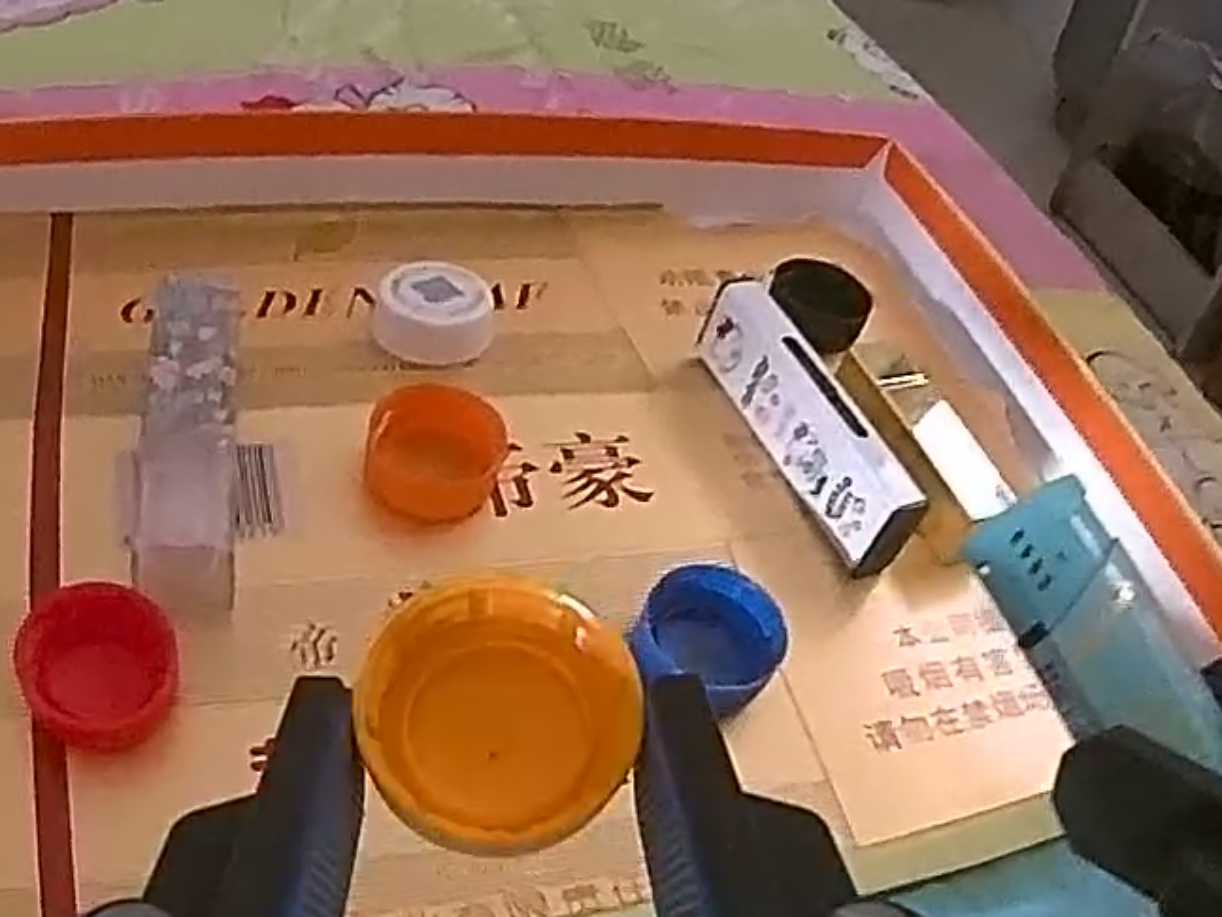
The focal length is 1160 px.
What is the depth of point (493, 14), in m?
0.458
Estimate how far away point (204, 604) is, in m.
0.217
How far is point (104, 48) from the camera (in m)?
0.393
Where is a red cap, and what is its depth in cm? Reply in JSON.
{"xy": [93, 646], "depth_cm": 20.8}
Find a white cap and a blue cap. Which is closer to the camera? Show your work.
White cap: at (427, 314), depth ≈ 28.1 cm
Blue cap: at (710, 621), depth ≈ 23.5 cm
Compare the depths: 23.5 < 28.1
Answer: blue cap
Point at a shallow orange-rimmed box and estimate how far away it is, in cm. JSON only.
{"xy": [19, 834], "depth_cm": 18.2}
